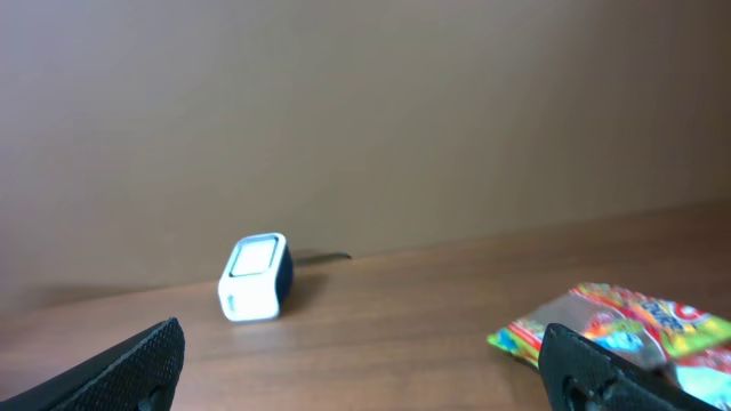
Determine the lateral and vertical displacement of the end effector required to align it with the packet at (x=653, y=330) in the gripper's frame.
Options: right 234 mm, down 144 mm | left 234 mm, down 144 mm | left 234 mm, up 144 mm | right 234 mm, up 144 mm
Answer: right 234 mm, down 144 mm
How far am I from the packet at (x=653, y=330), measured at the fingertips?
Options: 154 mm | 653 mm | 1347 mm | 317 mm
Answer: 317 mm
